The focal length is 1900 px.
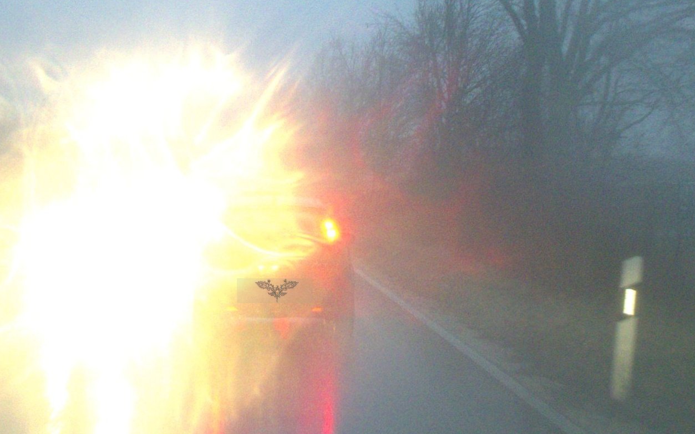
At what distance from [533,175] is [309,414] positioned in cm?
1910

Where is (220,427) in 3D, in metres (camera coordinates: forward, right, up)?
(18.28, -1.23, -2.01)

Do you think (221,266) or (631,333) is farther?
(221,266)

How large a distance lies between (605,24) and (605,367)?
17.2 meters

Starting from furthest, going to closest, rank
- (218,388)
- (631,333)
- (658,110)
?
(658,110)
(218,388)
(631,333)

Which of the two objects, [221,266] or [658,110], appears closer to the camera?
[221,266]

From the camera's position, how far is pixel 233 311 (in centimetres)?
1851

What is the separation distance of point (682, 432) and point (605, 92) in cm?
1815

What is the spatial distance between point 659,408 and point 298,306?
219 inches

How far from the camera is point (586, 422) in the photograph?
13.0 m

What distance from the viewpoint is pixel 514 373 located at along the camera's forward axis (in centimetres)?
1656

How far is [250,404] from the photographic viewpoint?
18493 millimetres

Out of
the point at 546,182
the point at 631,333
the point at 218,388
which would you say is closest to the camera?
the point at 631,333

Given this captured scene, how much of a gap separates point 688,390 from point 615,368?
4.93 feet

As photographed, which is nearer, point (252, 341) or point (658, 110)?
point (252, 341)

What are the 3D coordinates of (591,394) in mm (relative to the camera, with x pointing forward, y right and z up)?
(13808, 1759, -1276)

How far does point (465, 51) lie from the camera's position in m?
59.2

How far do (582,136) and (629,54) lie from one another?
60.8 inches

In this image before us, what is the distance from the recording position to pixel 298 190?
60.9ft

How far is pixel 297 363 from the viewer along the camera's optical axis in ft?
60.7

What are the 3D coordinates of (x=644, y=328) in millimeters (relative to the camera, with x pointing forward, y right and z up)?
(13775, 2136, -802)

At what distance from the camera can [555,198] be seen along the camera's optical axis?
1212 inches

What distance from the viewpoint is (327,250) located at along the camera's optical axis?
18471 millimetres
